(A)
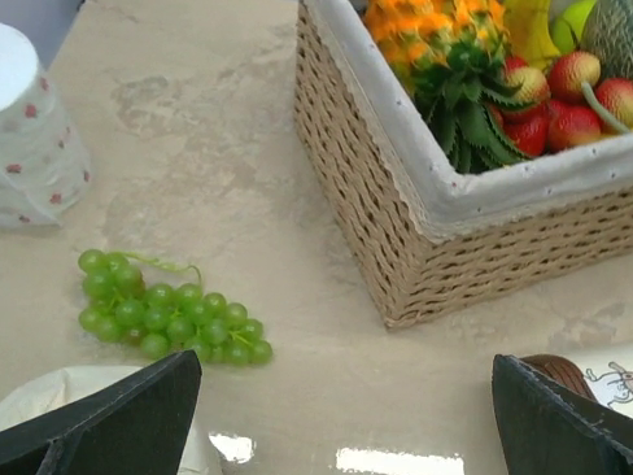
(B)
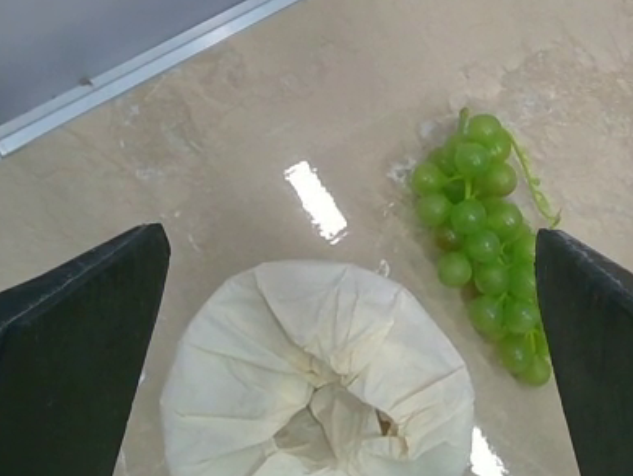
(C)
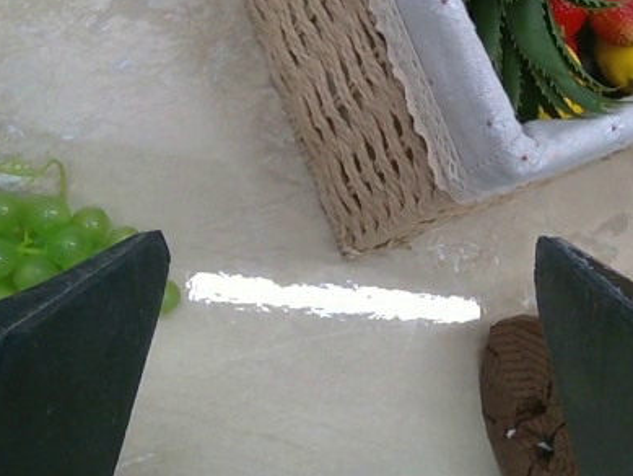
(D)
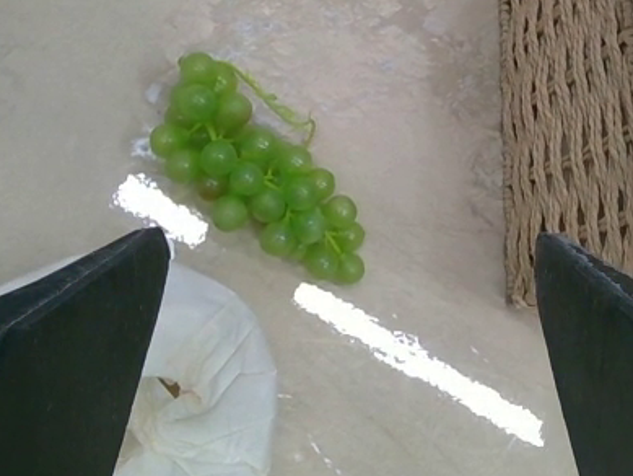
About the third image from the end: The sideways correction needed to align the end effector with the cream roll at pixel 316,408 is 0.7 inches to the left.
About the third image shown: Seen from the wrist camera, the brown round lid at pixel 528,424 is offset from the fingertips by 3.3 inches to the right.
